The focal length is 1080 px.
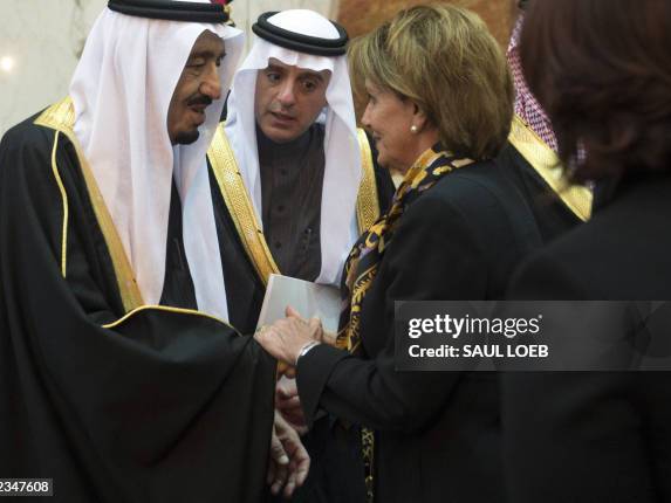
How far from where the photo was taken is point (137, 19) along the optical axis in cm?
302

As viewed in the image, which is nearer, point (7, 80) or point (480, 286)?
point (480, 286)

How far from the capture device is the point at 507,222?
87.7 inches

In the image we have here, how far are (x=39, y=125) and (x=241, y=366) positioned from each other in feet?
2.76

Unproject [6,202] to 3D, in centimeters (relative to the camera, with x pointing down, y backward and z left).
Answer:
(-12, -272, 83)

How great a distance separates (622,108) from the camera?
1.27 metres

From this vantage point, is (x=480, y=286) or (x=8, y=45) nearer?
(x=480, y=286)

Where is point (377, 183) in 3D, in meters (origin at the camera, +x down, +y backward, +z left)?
(-0.25, -3.93, -0.15)

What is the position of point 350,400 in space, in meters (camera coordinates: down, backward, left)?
(0.32, -2.32, -0.03)

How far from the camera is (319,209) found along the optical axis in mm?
3861

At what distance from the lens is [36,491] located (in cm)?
270

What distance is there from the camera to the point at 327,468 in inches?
136

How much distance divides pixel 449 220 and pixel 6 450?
1318mm

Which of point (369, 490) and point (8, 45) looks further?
point (8, 45)

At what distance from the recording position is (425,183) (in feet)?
7.75

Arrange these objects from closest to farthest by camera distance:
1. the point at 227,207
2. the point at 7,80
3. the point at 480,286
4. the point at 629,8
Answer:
the point at 629,8
the point at 480,286
the point at 227,207
the point at 7,80

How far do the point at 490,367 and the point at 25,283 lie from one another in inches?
48.1

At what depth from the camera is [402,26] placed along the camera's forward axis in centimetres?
246

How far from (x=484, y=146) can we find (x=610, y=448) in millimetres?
1255

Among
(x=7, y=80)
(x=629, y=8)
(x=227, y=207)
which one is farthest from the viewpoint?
(x=7, y=80)

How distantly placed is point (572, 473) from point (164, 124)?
2.02 metres

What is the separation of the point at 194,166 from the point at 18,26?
3.32 m

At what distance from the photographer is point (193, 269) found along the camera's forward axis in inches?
127
